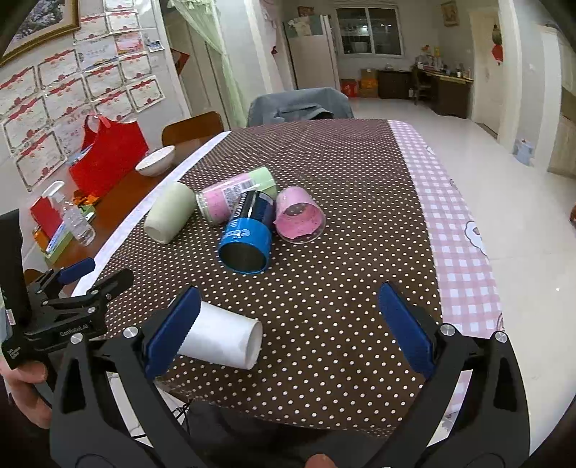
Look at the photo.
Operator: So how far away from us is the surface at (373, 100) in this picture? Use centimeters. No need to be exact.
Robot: about 370 cm
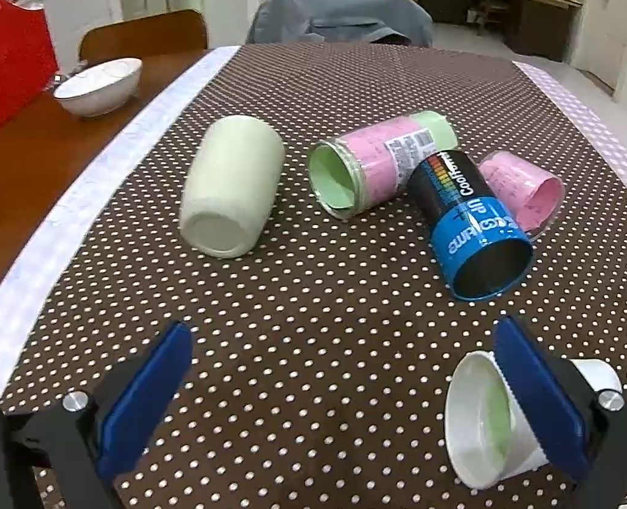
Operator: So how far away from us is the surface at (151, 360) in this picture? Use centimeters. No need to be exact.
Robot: about 9 cm
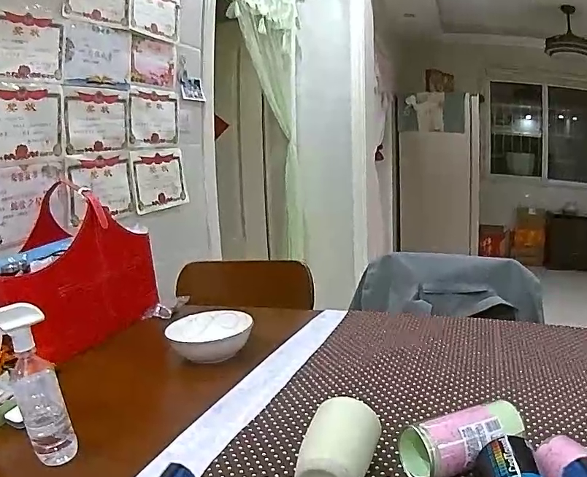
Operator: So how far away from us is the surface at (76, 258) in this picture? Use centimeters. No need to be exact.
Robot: about 89 cm
